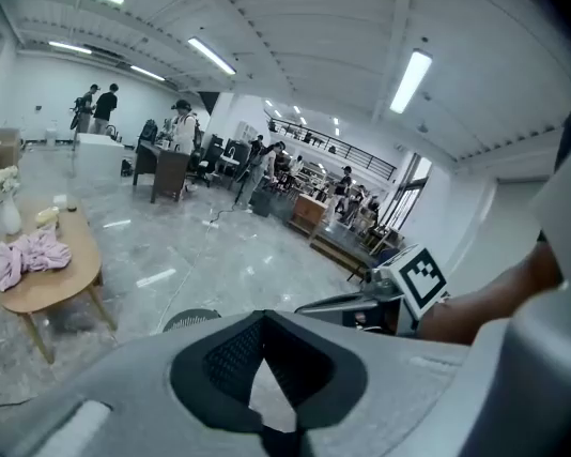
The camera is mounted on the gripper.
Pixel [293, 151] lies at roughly 16.6 feet from the camera.
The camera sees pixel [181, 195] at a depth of 8.1 feet.
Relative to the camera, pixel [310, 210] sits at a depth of 10.7 feet.
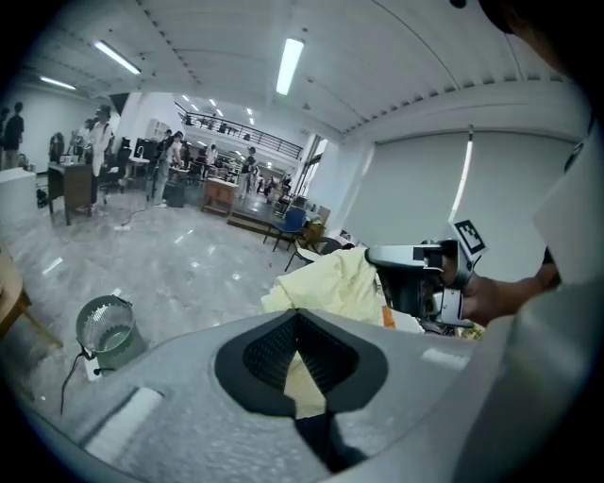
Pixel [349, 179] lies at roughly 8.3 feet from the camera.
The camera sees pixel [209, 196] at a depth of 9.1 feet.
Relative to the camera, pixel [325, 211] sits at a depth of 10.2 feet.
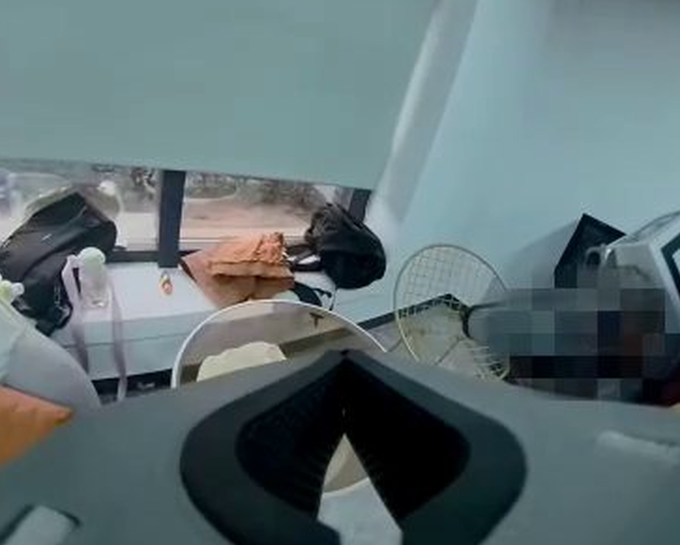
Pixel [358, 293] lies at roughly 4.7 feet from the camera.
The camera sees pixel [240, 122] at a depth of 2.6 feet.
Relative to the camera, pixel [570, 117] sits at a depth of 4.5 feet.
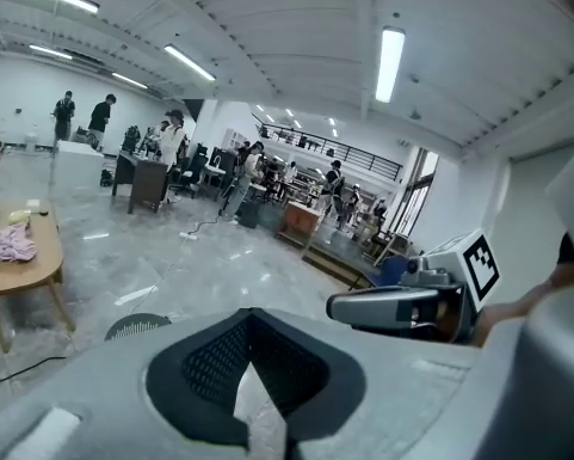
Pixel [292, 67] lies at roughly 7.8 feet from the camera.
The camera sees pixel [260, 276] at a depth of 6.7 feet.
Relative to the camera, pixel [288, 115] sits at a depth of 15.4 feet.
